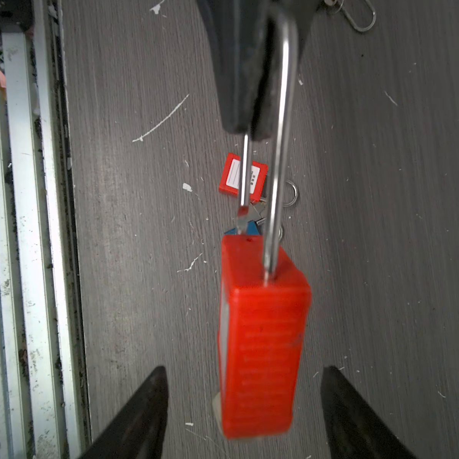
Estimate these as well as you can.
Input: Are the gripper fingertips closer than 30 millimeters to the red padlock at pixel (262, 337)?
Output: No
